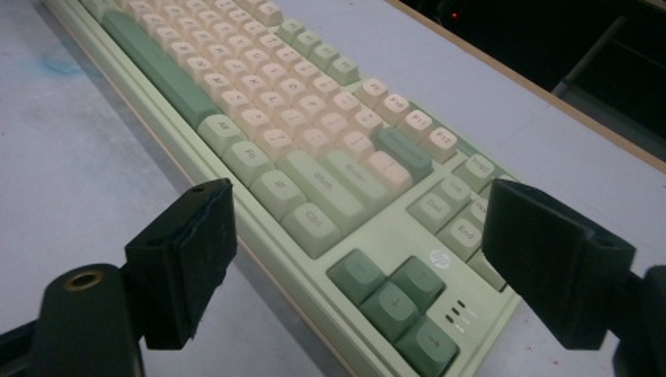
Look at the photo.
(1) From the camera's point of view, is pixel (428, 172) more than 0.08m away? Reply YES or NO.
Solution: YES.
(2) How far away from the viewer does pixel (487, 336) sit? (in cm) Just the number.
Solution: 13.9
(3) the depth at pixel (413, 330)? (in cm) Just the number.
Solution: 12.8
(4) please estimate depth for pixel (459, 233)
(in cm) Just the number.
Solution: 16.4
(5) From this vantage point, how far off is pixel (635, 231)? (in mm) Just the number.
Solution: 264
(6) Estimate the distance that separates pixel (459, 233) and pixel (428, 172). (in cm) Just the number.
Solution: 4.2
